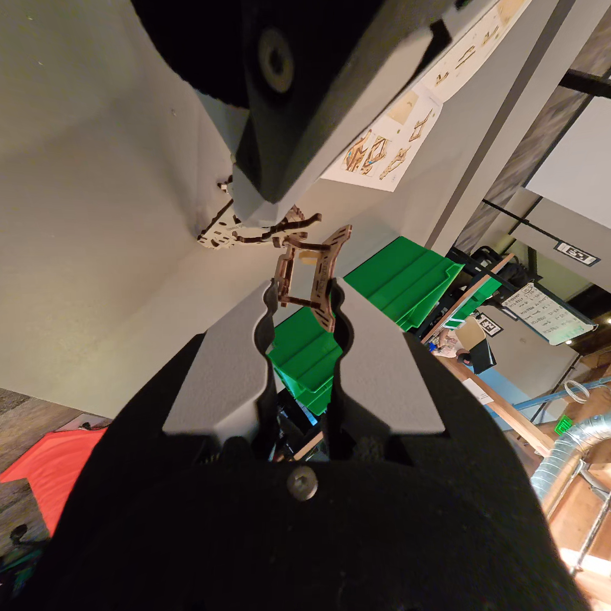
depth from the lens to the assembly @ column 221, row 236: 0.17 m
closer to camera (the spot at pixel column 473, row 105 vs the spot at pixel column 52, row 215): the spot at pixel column 52, row 215
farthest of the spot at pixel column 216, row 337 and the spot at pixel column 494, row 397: the spot at pixel column 494, row 397
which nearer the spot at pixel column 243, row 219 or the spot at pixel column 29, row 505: the spot at pixel column 243, row 219
